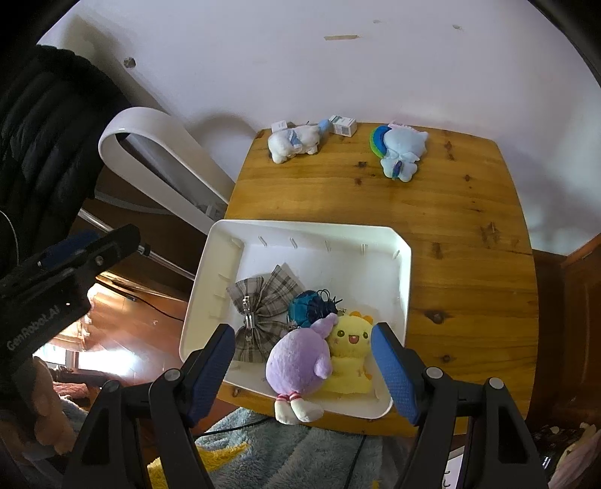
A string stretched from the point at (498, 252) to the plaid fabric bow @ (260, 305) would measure 0.430 m.
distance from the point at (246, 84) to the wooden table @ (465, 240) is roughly 0.572 m
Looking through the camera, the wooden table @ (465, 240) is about 0.326 m away.
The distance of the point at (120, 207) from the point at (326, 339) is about 0.767 m.
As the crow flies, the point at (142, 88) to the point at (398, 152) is 0.688 m.
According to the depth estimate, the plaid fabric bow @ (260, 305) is 0.363 m from the camera.
